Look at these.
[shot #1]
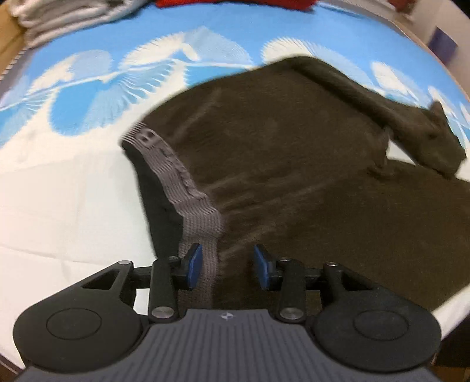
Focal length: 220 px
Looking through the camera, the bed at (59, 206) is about 10.0 in away.
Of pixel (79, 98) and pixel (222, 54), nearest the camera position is pixel (79, 98).
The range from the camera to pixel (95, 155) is 11.3 in.
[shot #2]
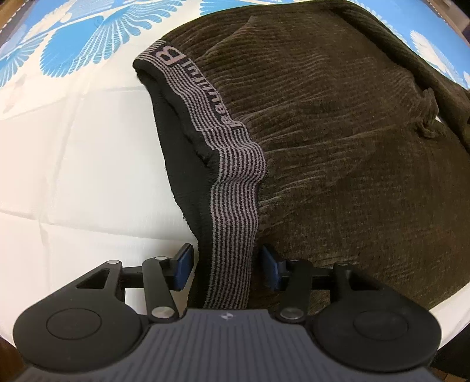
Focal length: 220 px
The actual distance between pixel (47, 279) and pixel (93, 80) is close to 9.8 in.
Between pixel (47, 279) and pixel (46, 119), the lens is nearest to pixel (47, 279).
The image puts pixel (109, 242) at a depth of 7.2 in.
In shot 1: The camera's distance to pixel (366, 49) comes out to 20.1 in.
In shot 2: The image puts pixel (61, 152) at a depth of 7.8 in.
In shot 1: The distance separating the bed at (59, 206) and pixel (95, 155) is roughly 3.7 in.
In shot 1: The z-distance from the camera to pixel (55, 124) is 12.2 in.
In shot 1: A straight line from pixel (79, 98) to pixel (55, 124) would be 2.8 in long.
